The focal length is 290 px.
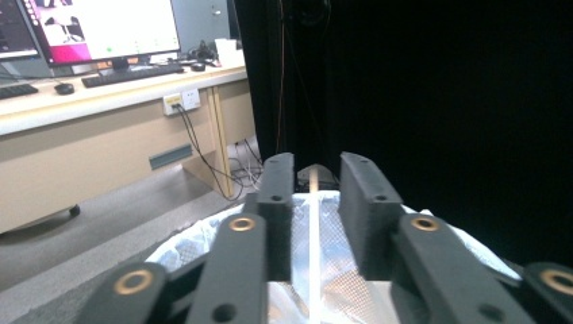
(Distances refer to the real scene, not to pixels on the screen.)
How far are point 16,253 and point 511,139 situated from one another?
2.110 m

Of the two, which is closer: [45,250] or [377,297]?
[377,297]

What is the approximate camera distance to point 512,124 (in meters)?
0.832

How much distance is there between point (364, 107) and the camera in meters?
1.225

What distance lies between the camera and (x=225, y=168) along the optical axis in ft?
5.417

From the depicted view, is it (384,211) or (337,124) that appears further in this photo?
(337,124)

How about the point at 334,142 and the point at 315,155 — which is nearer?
the point at 334,142

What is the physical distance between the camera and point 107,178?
4.137 feet

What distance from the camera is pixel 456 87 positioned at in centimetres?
91.6

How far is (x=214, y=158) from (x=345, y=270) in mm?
1454

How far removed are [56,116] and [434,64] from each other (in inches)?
51.84

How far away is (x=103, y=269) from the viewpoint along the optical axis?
1.307 metres

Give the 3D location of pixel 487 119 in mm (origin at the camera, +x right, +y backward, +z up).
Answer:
(603, -878, 129)

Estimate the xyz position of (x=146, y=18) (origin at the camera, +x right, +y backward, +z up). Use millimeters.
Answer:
(-707, -1466, 726)

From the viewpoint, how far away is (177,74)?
55.35 inches

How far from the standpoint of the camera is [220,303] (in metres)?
0.048

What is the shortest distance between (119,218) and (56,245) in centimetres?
30.0

